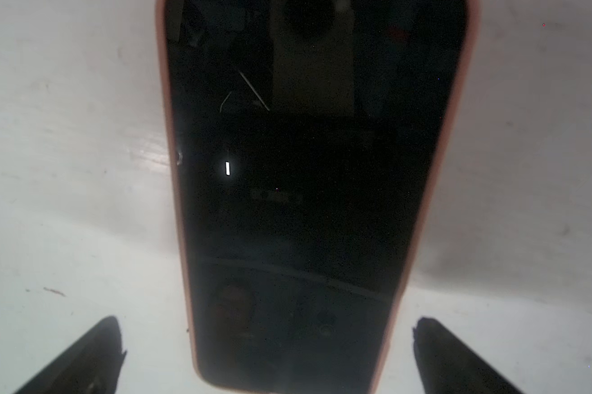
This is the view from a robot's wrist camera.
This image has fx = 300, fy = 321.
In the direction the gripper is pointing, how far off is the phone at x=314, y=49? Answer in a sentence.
The axial distance from the jaws to the phone at x=314, y=49 is 19 mm.
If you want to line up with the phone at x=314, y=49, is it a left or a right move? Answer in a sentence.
To bring the tool in line with the phone at x=314, y=49, nudge it right.
